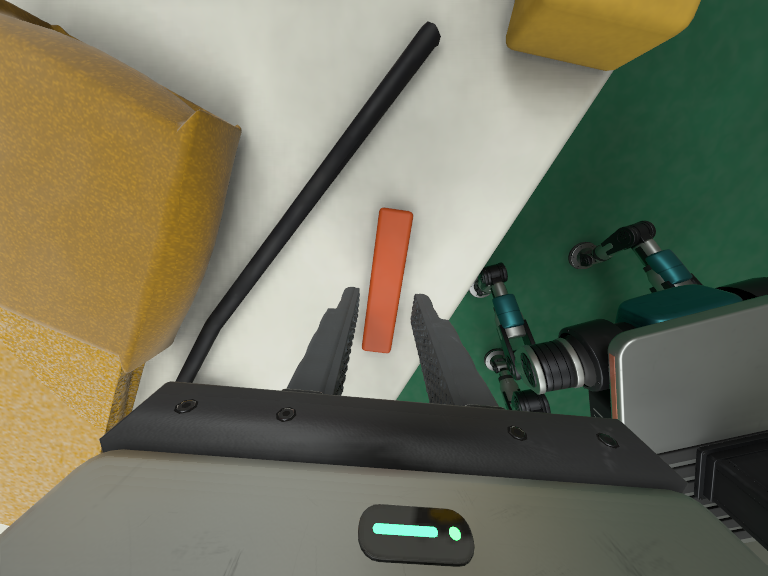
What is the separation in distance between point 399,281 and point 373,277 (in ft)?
0.079

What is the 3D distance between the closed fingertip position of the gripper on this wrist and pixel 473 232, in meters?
0.109

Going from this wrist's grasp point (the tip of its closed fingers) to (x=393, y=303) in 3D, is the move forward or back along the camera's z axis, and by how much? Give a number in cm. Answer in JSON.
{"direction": "forward", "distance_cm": 4.7}

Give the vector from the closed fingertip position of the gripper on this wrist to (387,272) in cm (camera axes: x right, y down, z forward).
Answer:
(0.2, -2.7, 3.7)

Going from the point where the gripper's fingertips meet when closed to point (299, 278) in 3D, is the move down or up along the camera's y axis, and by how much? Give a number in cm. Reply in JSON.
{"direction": "up", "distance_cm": 2.2}

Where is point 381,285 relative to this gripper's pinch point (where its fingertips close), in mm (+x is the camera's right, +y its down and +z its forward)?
(-4, -15, 41)

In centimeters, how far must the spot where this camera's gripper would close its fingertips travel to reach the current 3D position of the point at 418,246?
7.3

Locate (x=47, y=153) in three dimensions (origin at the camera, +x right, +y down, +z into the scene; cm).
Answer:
(-21.5, -8.6, 17.3)

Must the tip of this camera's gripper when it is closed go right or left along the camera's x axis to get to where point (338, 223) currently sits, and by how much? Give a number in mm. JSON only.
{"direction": "left", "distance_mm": 42}

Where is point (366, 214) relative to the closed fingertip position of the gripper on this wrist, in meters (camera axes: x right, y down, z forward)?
(-0.017, -0.078, 0.033)

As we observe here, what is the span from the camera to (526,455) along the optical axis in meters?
0.063

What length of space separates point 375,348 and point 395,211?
132 millimetres

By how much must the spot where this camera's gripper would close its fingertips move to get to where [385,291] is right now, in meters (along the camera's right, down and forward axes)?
(0.000, -0.010, 0.043)

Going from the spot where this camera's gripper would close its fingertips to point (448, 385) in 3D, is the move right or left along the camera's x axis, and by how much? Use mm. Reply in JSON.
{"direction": "right", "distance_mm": 23}

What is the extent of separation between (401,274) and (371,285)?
2.9 cm

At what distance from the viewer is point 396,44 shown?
0.666 feet

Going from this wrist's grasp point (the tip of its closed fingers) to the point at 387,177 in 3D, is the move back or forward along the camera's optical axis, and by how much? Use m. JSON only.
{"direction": "forward", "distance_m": 0.024}

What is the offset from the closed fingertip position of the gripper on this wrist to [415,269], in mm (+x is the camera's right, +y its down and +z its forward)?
(29, -31, 49)

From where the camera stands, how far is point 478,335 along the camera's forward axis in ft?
3.626

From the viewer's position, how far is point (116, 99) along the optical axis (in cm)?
16.3
